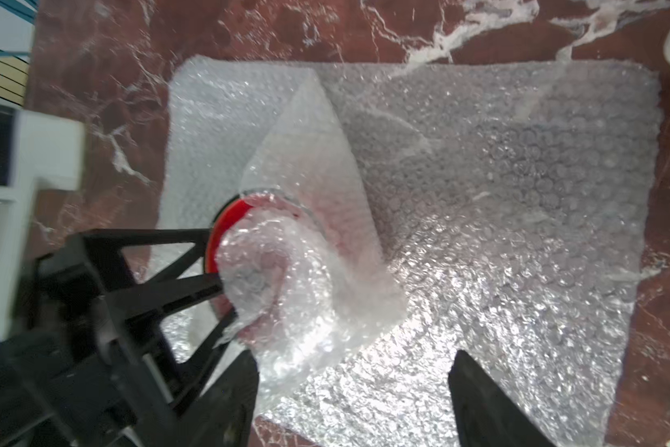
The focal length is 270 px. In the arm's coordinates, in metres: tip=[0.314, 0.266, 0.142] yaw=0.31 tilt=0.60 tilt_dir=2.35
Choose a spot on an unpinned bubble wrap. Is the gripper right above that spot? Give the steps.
Unpinned bubble wrap: pixel (505, 158)
Going straight down, the gripper lands at: (400, 288)
Gap right in the picture ≈ 0.076 m
Gap up in the picture ≈ 0.091 m
Picture right, in the arm's axes = (cos(yaw), sin(yaw)) = (cos(0.31), sin(0.31)) = (0.952, 0.305)
Picture up, in the arm's axes = (-sin(yaw), cos(yaw)) = (-0.305, 0.952)
Move = gap right · picture right + gap up · picture up = 0.076 · (0.952, 0.305) + 0.091 · (-0.305, 0.952) = (0.045, 0.110) m
Target = tip + move = (0.314, 0.266) + (0.045, 0.110) = (0.359, 0.376) m
Length of the move = √(0.045² + 0.110²) = 0.119 m
Lined up (within 0.02 m)? 0.119 ≥ 0.02, so no
